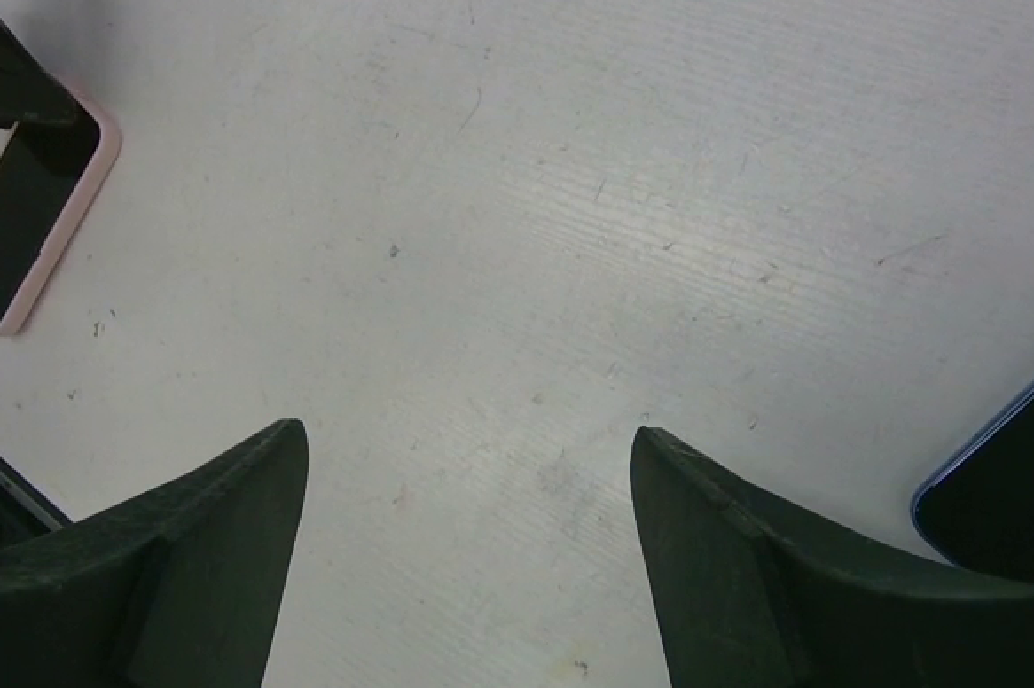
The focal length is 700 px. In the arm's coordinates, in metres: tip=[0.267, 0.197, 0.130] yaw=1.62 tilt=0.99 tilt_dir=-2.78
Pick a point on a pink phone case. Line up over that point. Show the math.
Pink phone case: at (105, 153)
Where the gripper would land: (616, 419)
Error right in the picture ≈ -0.280 m
Error up in the picture ≈ 0.140 m
Picture right, in the arm's axes = (cos(yaw), sin(yaw)) = (cos(1.62), sin(1.62)) = (-0.049, 0.999)
Picture up, in the arm's axes = (-sin(yaw), cos(yaw)) = (-0.999, -0.049)
Move = error right × picture right + error up × picture up = -0.280 × (-0.049, 0.999) + 0.140 × (-0.999, -0.049) = (-0.126, -0.287) m
Target = tip + move = (0.267, 0.197) + (-0.126, -0.287) = (0.141, -0.090) m
Distance to move = √((-0.126)² + (-0.287)²) = 0.313 m
Lined up before moving (within 0.02 m)? 0.313 ≥ 0.02, so no
